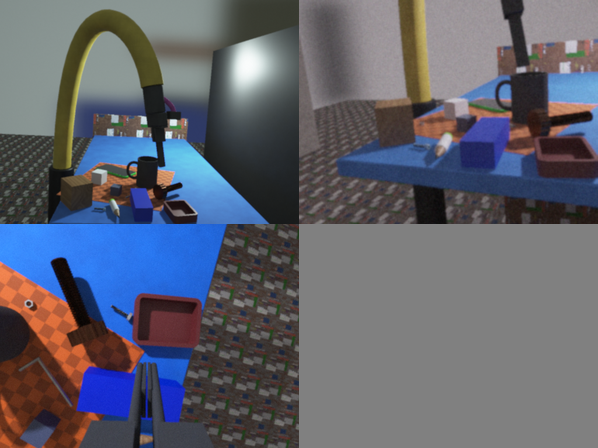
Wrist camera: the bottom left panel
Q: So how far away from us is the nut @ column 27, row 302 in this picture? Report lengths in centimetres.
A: 22.3
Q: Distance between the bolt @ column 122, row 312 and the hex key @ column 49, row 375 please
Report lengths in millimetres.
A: 129
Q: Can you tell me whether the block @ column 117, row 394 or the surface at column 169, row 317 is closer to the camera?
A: block @ column 117, row 394
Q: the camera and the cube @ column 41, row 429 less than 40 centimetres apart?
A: Yes.
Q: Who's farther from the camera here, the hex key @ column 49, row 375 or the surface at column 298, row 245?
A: surface at column 298, row 245
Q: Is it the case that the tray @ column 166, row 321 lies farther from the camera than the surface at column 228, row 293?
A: No.
